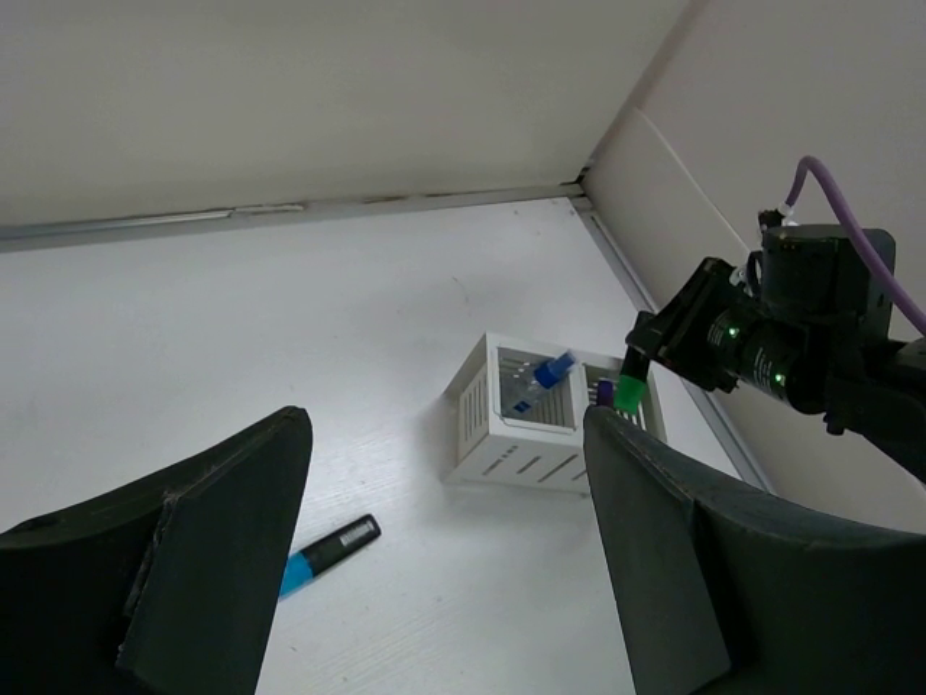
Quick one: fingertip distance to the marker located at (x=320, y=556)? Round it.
40 centimetres
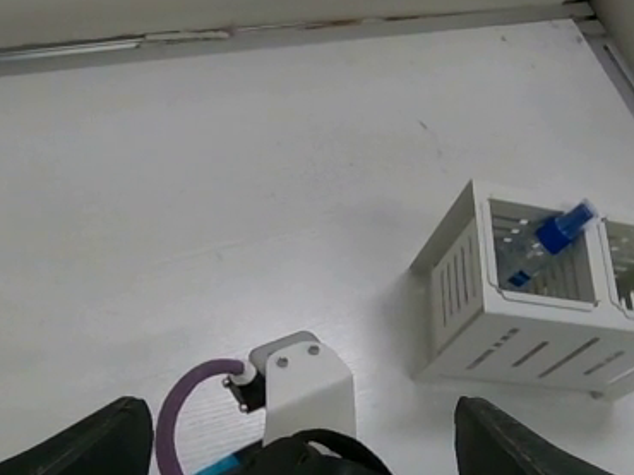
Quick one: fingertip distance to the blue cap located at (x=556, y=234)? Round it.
38 centimetres
